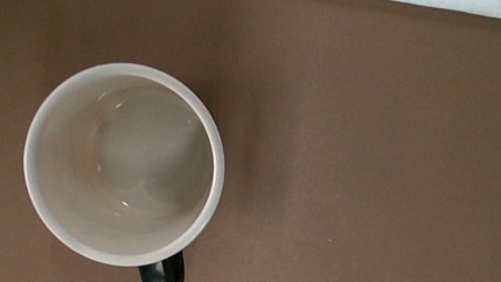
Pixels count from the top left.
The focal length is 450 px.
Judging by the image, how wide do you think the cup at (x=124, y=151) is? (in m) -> Around 0.096 m.
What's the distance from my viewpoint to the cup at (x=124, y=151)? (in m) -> Around 0.295 m.
